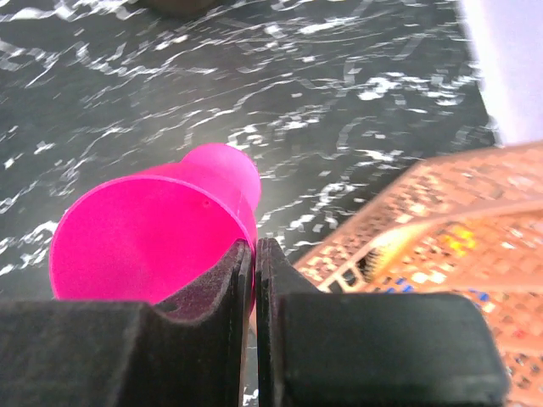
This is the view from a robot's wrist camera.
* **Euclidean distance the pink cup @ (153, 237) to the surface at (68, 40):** 11 in
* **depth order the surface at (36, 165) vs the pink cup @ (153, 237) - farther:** the surface at (36, 165)
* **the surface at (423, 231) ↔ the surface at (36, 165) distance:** 19 in
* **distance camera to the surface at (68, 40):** 13 in
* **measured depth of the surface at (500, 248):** 13 in
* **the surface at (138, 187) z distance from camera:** 6 in
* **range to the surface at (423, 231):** 18 in
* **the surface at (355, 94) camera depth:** 17 in
